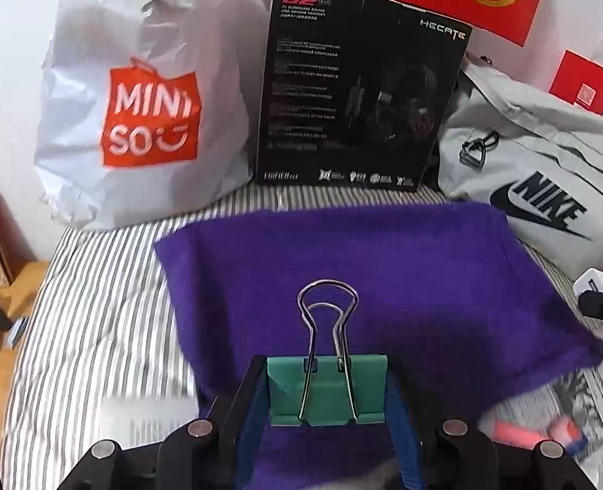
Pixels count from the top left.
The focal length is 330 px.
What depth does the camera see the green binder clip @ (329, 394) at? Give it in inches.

Roughly 4.1 in from the viewpoint.

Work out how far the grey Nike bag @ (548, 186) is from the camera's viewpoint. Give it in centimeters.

About 30.7 cm.

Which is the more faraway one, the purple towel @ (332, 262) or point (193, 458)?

The purple towel @ (332, 262) sits farther back.

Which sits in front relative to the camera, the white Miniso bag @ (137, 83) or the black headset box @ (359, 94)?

Closer: the white Miniso bag

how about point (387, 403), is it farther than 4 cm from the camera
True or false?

True

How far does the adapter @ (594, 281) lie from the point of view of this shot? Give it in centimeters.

16.7 cm from the camera.

